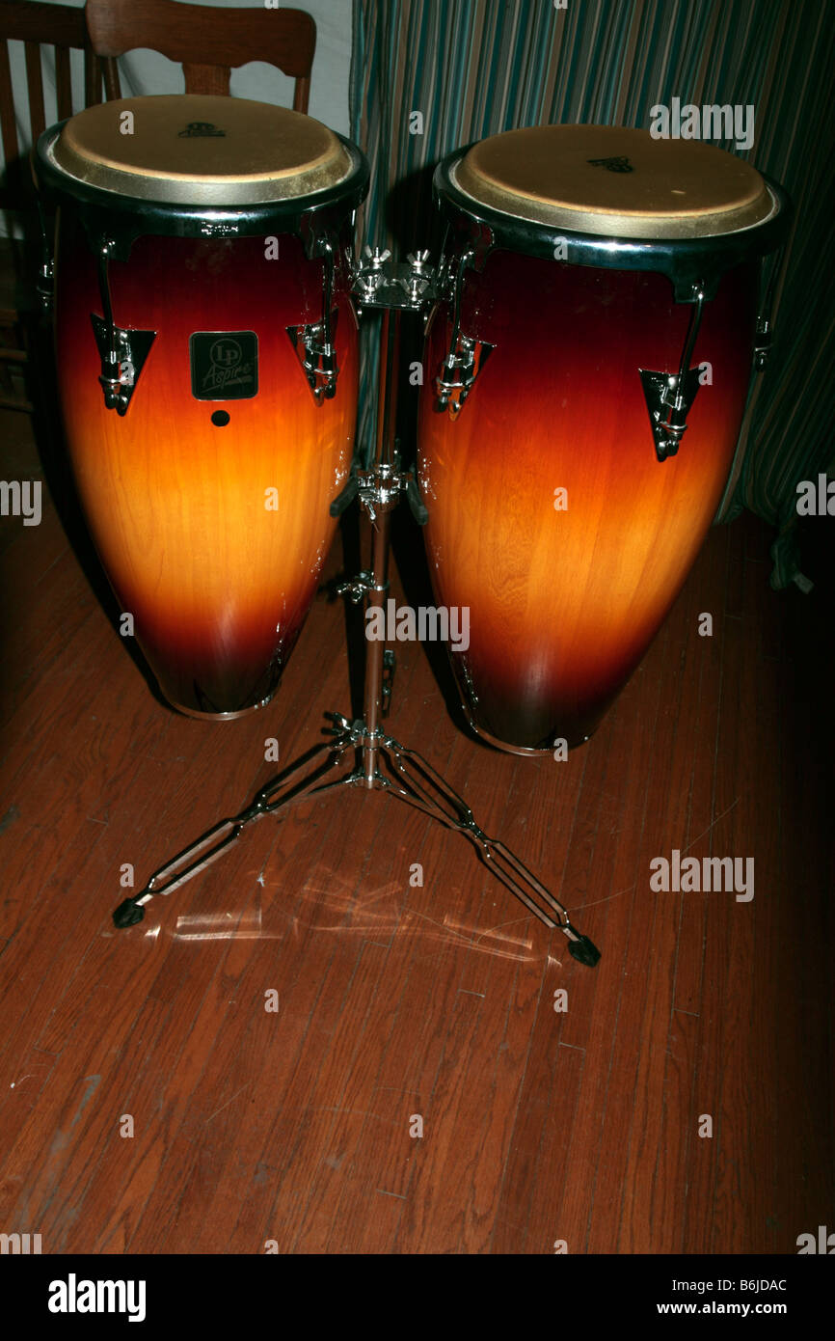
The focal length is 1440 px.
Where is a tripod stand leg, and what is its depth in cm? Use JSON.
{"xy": [236, 824], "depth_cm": 181.8}
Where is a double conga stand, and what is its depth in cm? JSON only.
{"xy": [370, 734], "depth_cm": 183.7}
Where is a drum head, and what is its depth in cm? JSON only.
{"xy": [614, 182], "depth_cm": 140.0}
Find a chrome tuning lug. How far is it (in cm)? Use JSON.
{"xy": [674, 389], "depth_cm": 139.4}
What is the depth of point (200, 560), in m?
1.544
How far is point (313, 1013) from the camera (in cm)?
171.5
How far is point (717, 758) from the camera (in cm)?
209.1
